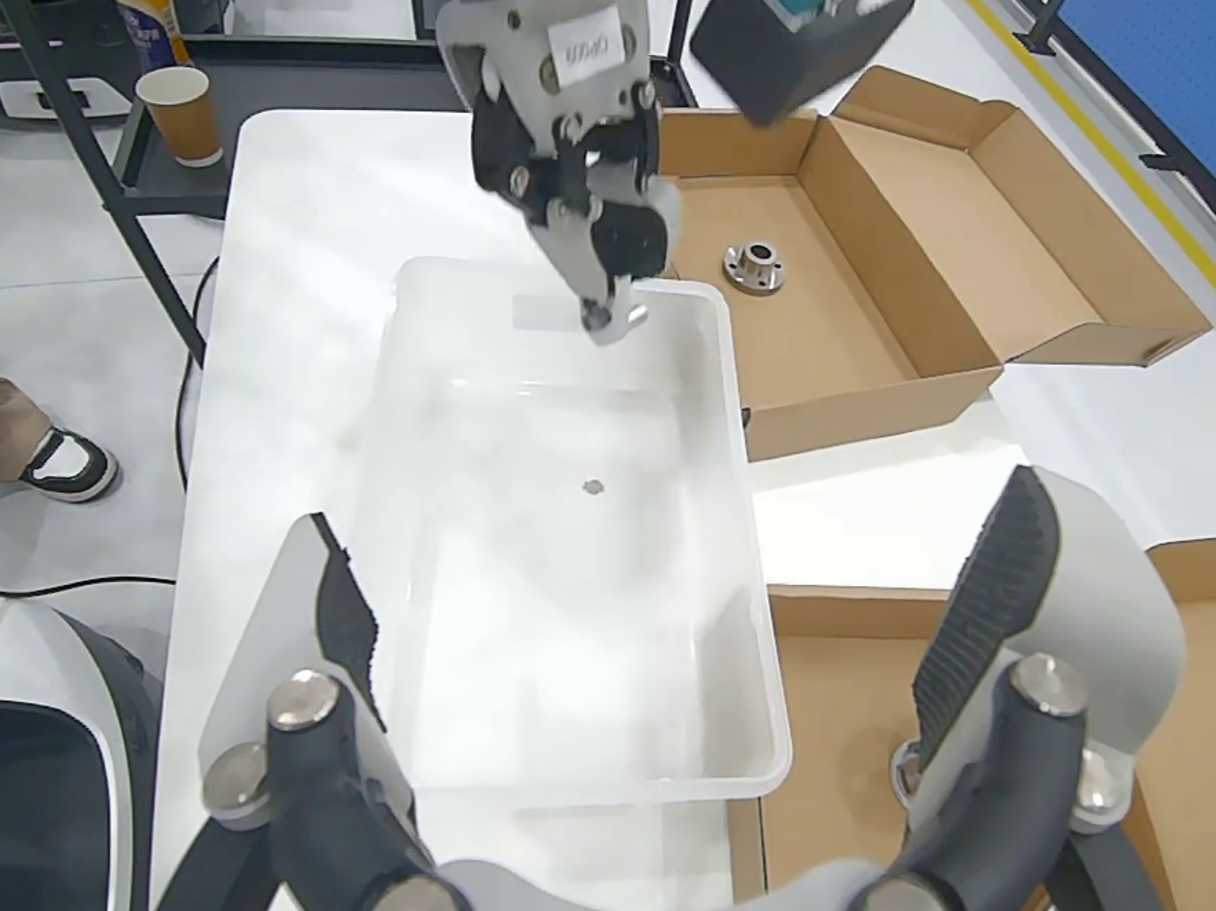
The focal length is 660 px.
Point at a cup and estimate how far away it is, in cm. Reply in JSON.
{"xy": [181, 101], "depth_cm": 74.4}
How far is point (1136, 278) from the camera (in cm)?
56.6
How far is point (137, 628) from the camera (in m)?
0.94
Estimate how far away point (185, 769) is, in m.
0.30
